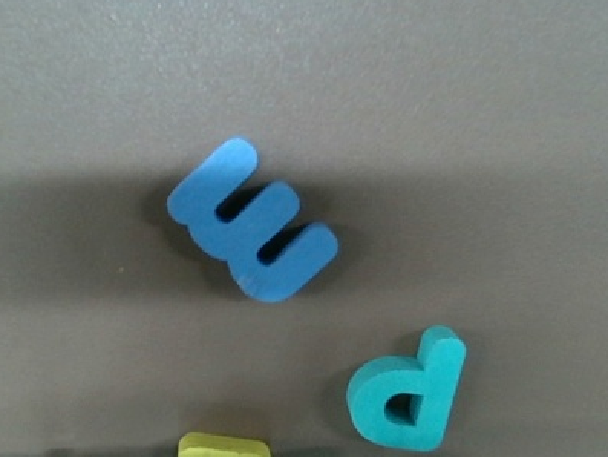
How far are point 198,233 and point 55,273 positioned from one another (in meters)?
0.037

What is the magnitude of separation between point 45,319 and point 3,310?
0.39 inches

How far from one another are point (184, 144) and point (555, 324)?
0.345 ft

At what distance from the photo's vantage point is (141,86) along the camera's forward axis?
13.3cm

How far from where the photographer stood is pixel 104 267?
0.139 m

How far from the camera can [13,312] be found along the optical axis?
5.41 inches

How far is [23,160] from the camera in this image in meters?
0.132

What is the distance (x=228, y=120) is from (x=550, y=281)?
0.091 metres

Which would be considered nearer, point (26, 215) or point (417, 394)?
point (26, 215)

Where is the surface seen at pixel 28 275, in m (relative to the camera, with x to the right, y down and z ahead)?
(-0.066, 0.011, 0.136)

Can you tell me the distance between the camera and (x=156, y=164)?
0.448 ft

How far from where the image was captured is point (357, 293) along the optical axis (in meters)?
0.149

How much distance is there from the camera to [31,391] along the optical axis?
0.142 metres

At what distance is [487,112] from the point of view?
145mm

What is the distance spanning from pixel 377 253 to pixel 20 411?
98 mm

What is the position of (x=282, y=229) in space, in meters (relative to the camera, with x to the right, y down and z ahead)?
(-0.005, 0.000, 0.143)

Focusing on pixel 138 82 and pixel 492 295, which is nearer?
pixel 138 82

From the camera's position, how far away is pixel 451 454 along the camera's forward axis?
16.2 centimetres

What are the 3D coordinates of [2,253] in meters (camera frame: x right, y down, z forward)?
(-0.071, 0.006, 0.135)
